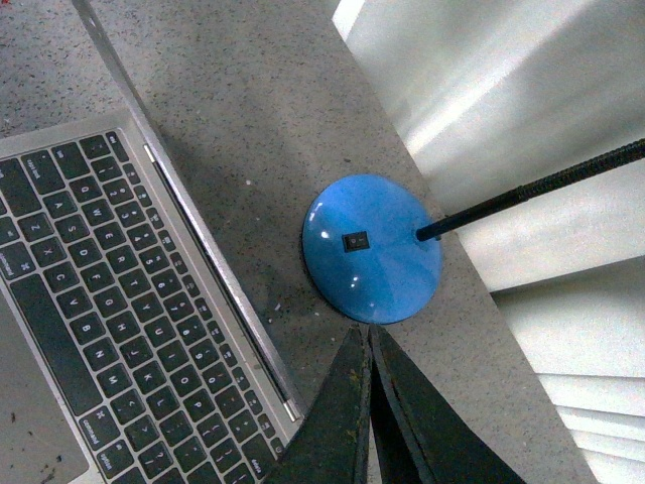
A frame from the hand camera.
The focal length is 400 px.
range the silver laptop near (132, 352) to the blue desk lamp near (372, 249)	19.7cm
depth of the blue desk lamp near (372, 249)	34.1cm
